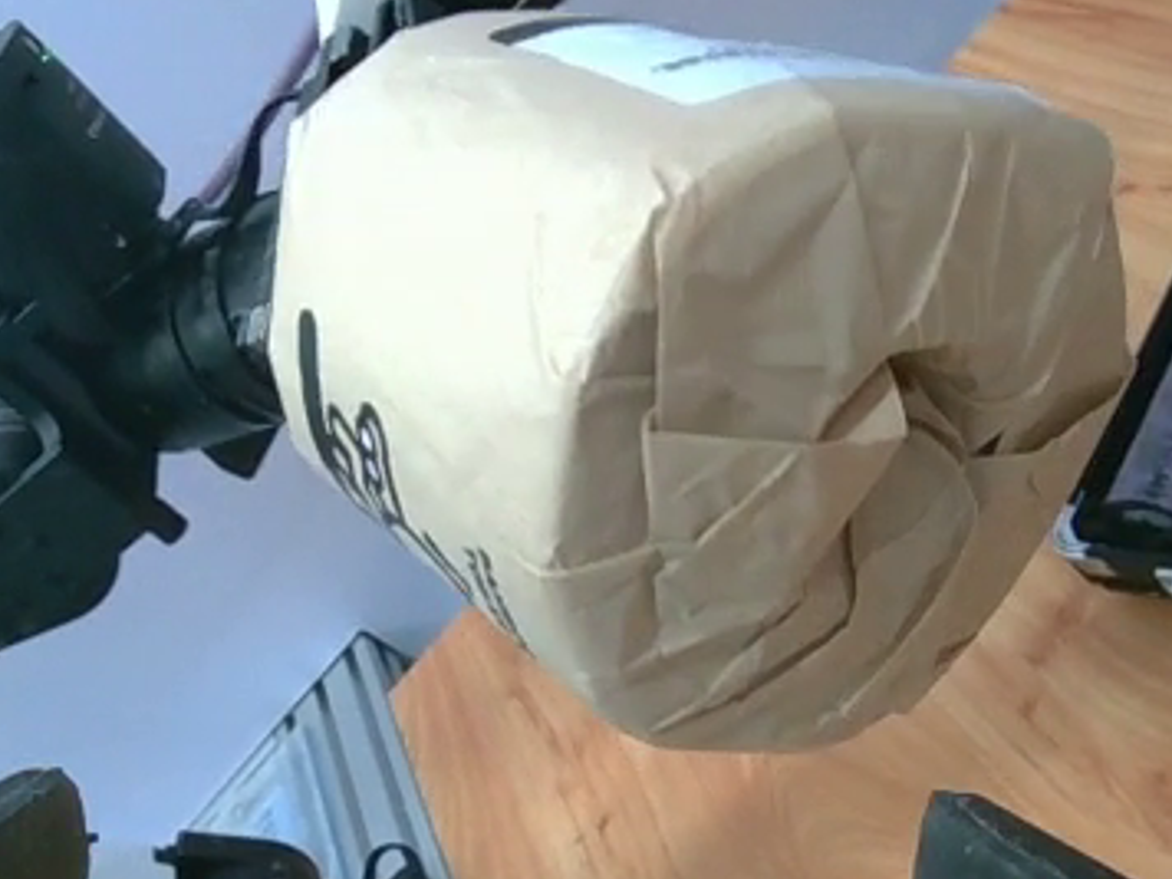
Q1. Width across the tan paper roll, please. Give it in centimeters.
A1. Best guess: 12.9 centimeters.

